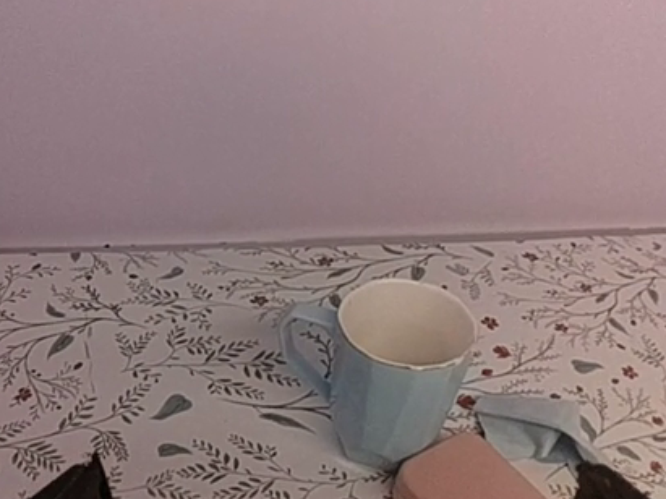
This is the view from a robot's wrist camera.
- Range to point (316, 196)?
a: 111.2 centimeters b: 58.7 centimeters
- b
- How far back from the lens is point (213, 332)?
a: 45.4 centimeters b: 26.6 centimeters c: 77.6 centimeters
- a
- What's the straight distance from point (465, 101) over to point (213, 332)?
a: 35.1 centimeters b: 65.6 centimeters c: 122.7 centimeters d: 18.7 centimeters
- a
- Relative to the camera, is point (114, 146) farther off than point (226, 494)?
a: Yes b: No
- a
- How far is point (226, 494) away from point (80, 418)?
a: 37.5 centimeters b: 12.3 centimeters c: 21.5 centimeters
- b
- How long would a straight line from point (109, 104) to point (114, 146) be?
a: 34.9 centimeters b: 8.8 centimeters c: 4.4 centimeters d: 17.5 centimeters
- c
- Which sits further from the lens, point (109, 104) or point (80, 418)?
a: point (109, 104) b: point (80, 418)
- a
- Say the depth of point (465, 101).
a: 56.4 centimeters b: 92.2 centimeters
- a
